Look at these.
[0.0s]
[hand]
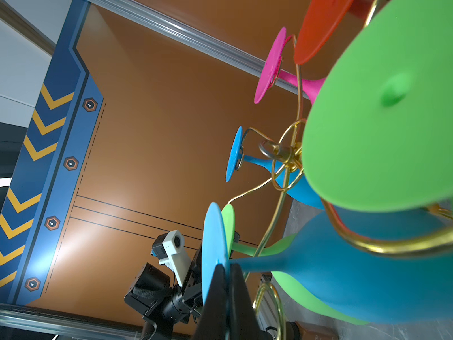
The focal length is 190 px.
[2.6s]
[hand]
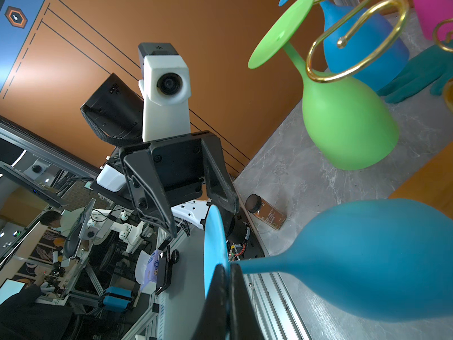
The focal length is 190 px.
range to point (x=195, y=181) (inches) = 9
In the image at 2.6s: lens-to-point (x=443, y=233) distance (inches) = 5
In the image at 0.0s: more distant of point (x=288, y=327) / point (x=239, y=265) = point (x=288, y=327)
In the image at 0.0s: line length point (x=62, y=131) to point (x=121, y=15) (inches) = 17
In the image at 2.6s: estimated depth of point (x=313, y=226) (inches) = 5
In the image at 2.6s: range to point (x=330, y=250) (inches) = 5
